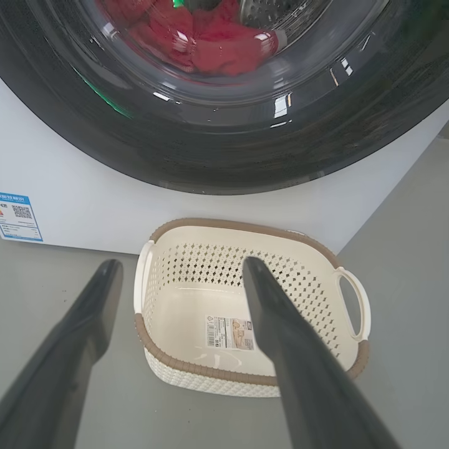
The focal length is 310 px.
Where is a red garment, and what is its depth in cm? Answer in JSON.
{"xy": [199, 41], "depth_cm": 36.5}
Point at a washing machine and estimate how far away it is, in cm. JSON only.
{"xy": [147, 113], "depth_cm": 32.4}
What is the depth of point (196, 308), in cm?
50.6
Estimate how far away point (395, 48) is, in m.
0.26
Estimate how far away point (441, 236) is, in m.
0.73
